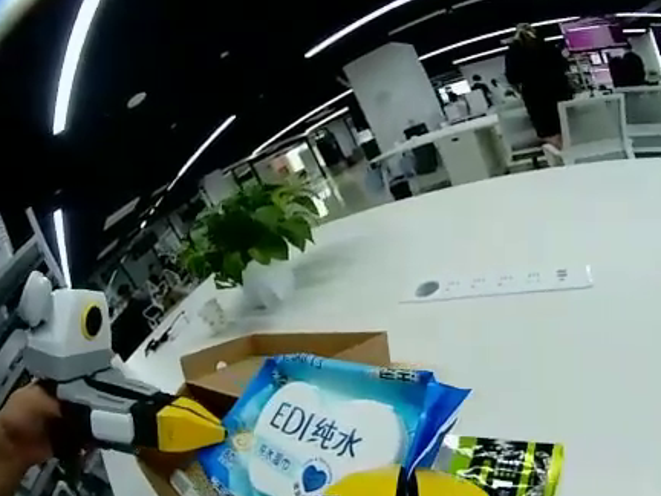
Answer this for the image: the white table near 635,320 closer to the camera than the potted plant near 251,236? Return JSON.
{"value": true}
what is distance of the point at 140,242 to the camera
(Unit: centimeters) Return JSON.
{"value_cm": 581.4}
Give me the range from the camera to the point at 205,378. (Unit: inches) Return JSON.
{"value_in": 17.3}
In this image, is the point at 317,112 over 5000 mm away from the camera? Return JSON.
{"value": true}
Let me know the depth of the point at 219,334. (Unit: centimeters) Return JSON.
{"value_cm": 85.0}
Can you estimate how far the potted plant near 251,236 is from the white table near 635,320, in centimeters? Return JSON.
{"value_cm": 71.5}
